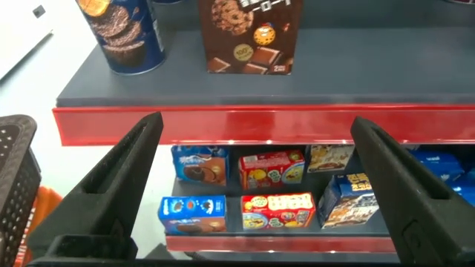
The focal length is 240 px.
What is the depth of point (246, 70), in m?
0.242
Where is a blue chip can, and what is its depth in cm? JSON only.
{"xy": [125, 33], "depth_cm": 22.1}
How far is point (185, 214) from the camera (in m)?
0.459
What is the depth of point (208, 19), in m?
0.204
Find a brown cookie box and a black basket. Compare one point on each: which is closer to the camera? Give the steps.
Brown cookie box: pixel (249, 33), depth ≈ 21.1 cm
Black basket: pixel (15, 178), depth ≈ 23.7 cm
Comparison: 21.1 < 23.7
Closer: brown cookie box
